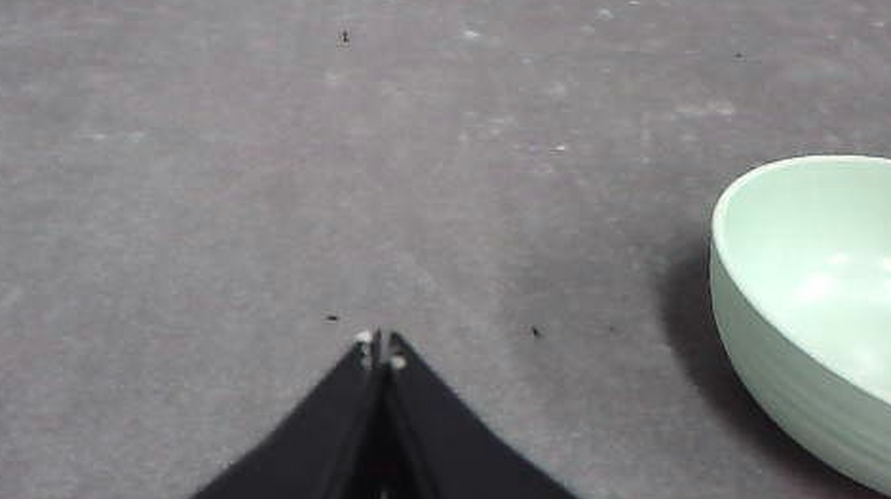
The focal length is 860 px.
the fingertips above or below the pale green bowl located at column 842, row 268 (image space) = Below.
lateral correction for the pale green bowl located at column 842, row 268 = Right.
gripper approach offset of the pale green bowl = 18.1 centimetres.
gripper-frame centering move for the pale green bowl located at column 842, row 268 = Right by 16.7 centimetres, then down by 6.7 centimetres.
